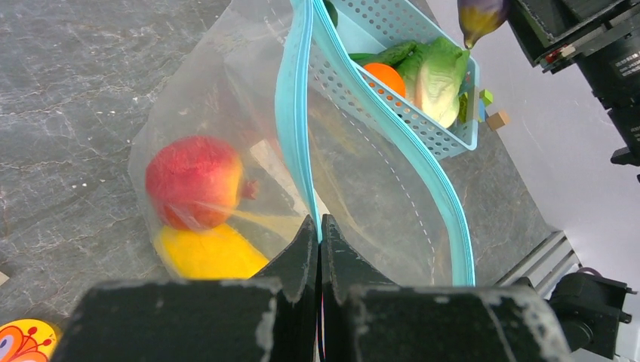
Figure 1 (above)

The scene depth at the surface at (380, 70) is 43cm.
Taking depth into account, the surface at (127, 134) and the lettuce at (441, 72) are 41cm apart.
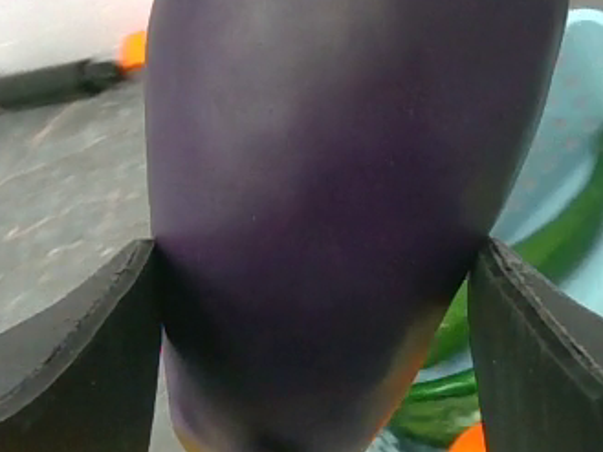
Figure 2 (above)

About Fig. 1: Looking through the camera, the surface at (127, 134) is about 31cm away.
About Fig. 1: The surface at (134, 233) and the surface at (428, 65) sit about 43cm from each other.
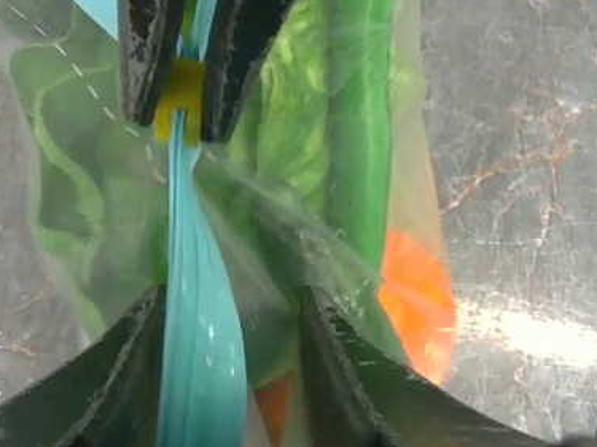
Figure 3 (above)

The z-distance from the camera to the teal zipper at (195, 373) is 11cm.
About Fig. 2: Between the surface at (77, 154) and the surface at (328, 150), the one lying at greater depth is the surface at (77, 154).
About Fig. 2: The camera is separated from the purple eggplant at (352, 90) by 11cm.
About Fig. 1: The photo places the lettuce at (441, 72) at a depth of 47cm.
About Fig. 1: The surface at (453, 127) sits 51cm from the camera.
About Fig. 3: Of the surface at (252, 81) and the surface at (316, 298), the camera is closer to the surface at (252, 81).
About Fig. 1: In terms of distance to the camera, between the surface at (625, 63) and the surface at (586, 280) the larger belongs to the surface at (586, 280).
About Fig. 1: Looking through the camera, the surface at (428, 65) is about 48cm away.
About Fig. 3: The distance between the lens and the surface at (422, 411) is 8cm.
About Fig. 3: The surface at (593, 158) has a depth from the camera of 37cm.
